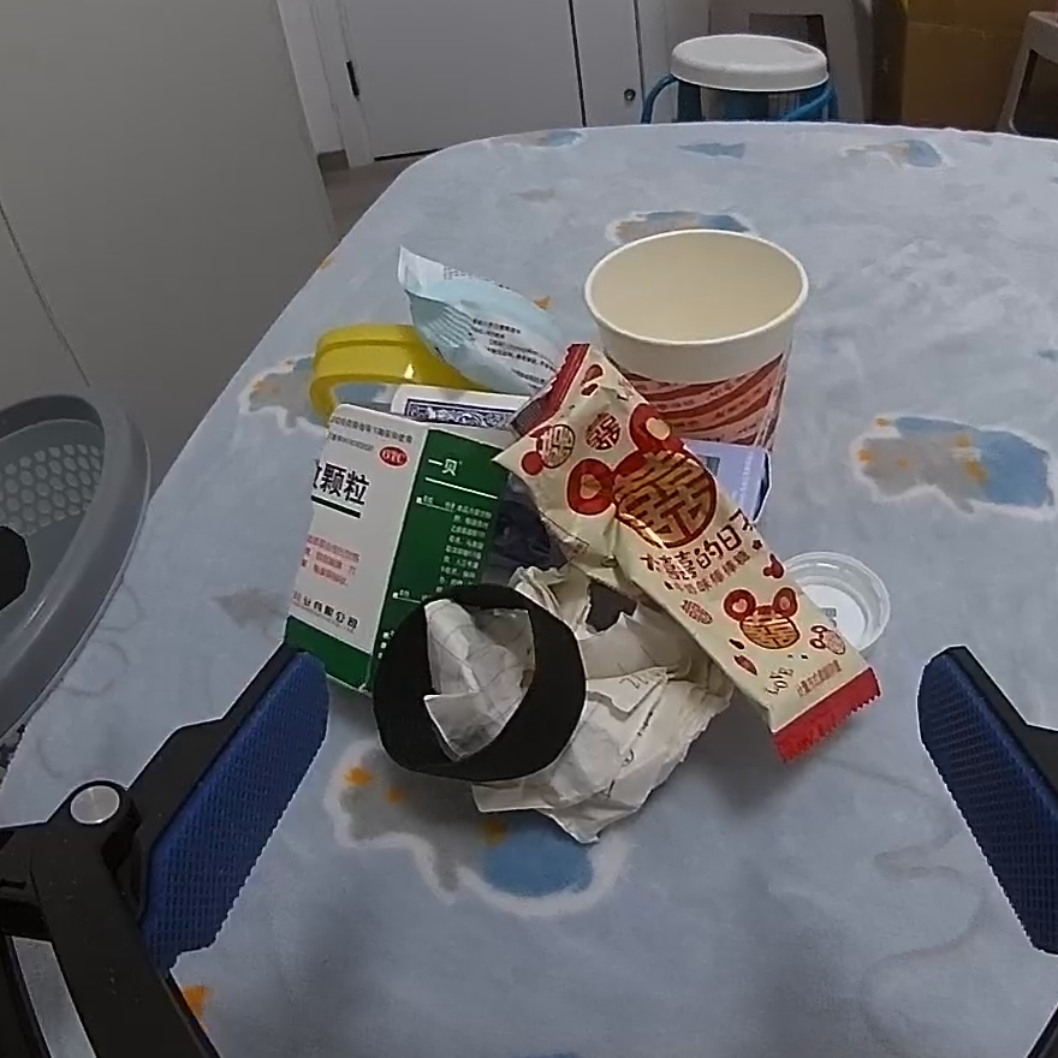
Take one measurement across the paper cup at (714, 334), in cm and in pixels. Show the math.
Real size: about 6.5 cm
Edges: (586, 304), (787, 352)
Size in pixels = sqrt((787 - 586)^2 + (352 - 304)^2) = 207 px
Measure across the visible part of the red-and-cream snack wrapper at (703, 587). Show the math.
Real size: about 11.8 cm
Edges: (537, 400), (829, 729)
Size in pixels = sqrt((829 - 537)^2 + (729 - 400)^2) = 440 px
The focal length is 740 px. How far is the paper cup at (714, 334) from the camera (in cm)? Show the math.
Distance = focal length * real size / size in pixels = 740 * 6.5 / 207 = 23.2 cm
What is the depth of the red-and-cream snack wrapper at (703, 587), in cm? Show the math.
Distance = focal length * real size / size in pixels = 740 * 11.8 / 440 = 19.8 cm
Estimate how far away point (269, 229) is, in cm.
85.4
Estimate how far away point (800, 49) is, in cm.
108.0
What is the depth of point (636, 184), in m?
0.492
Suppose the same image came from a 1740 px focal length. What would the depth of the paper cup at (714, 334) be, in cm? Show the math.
Distance = focal length * real size / size in pixels = 1740 * 6.5 / 207 = 54.6 cm
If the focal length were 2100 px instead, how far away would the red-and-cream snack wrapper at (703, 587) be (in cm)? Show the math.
Distance = focal length * real size / size in pixels = 2100 * 11.8 / 440 = 56.3 cm
